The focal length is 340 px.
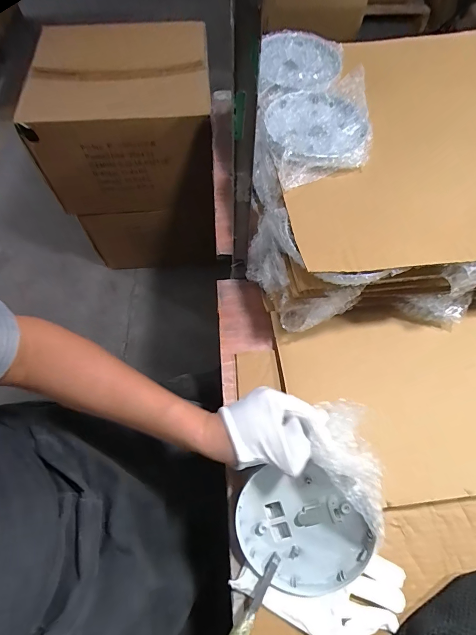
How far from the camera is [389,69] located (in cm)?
51.4

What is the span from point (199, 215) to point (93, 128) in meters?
0.373

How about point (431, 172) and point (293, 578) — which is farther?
point (431, 172)

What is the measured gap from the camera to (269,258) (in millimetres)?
449

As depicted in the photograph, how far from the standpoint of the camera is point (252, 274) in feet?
1.584

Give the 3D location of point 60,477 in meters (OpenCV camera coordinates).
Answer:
(-0.215, 0.194, 0.417)

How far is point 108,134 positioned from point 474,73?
701 millimetres

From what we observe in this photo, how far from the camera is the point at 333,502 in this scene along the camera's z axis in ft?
1.162

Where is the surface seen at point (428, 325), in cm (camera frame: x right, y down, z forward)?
(25.7, 1.1, 46.6)

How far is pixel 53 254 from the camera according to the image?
4.263ft

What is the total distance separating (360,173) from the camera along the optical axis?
438 mm

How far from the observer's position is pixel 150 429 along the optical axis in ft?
1.165

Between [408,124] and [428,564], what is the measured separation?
54.1cm

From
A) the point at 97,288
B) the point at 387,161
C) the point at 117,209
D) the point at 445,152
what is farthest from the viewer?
the point at 97,288

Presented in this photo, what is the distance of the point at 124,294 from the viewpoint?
1.261 metres

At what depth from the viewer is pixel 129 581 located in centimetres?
40.4

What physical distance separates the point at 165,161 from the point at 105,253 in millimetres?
481

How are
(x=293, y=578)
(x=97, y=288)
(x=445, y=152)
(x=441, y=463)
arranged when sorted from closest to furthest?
(x=293, y=578), (x=441, y=463), (x=445, y=152), (x=97, y=288)

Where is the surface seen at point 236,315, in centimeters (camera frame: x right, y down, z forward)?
(-0.3, -0.3, 49.0)

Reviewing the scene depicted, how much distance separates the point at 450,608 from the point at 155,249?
3.625ft

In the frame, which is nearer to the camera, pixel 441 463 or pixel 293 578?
pixel 293 578

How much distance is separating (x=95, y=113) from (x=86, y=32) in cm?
20.3

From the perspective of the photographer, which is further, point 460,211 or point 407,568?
point 460,211
